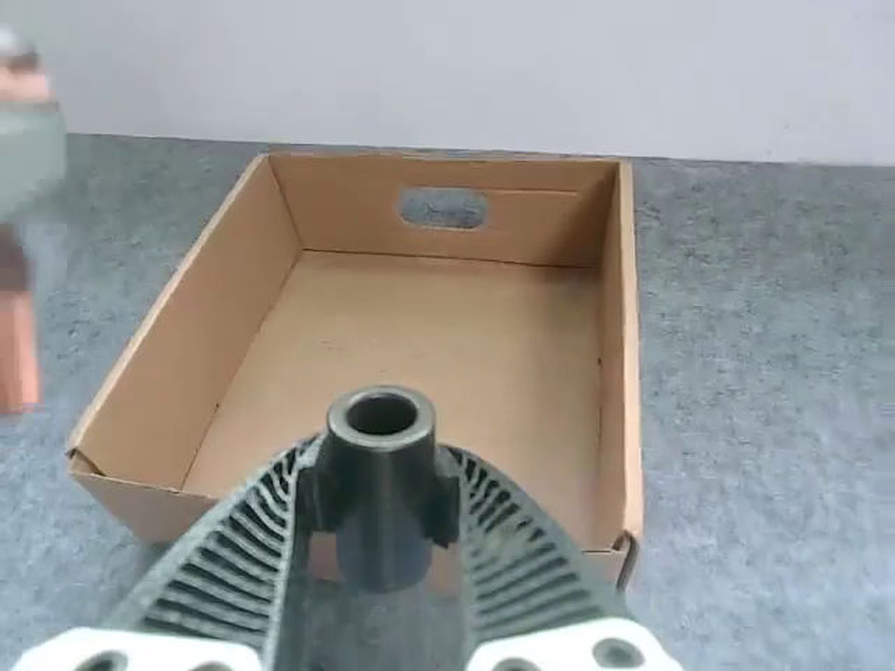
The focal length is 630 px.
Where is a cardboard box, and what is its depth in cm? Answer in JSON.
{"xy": [309, 297], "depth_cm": 34.4}
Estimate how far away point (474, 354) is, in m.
0.309
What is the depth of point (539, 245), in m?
0.340
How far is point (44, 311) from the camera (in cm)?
34.3
